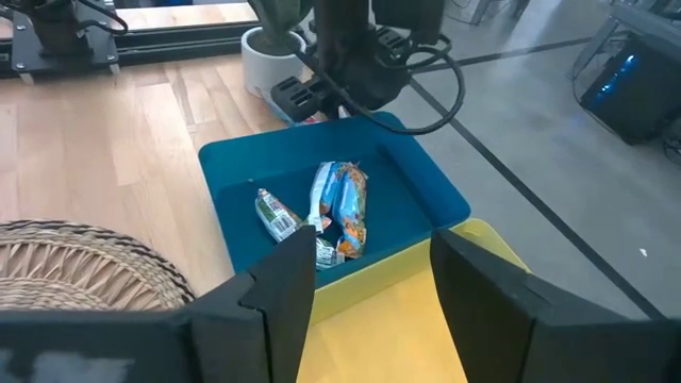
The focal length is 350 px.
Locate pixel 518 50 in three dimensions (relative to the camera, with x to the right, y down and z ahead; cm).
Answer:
(151.6, -117.2, 288.8)

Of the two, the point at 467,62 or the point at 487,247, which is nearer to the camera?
the point at 487,247

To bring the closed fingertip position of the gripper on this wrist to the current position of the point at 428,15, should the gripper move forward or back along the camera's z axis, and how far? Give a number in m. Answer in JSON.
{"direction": "forward", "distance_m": 0.196}

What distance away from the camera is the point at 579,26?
11.211 feet

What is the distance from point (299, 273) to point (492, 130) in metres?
2.224

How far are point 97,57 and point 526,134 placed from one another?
2.190 metres

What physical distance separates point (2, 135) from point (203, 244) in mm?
295

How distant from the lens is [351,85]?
15.11 inches

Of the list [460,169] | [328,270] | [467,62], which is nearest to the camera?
[328,270]

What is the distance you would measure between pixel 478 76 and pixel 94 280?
263.5 centimetres

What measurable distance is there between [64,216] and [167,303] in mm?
159

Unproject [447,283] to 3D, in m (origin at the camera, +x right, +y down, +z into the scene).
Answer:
(0.029, 0.025, 0.091)

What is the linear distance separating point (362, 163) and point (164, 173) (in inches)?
10.07

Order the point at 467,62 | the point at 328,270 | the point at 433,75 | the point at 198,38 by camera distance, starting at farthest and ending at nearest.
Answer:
the point at 467,62 → the point at 433,75 → the point at 198,38 → the point at 328,270

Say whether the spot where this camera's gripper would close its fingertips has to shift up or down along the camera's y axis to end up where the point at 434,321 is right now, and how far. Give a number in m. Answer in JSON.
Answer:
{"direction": "down", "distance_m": 0.119}

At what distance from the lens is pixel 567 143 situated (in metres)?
2.103

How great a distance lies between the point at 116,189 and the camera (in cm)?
39.4

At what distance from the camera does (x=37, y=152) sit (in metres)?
0.408

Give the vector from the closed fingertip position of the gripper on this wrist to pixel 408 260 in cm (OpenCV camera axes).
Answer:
(5.9, 5.4, 23.9)

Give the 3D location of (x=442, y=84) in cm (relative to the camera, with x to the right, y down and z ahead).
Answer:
(69.0, -70.4, 231.2)

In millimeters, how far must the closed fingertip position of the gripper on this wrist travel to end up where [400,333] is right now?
271

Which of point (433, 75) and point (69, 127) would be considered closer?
point (69, 127)

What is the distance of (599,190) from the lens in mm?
1863

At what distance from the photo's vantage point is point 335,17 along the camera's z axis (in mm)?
336

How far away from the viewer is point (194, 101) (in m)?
0.512

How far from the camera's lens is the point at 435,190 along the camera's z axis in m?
0.419

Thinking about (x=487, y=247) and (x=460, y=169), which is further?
(x=460, y=169)
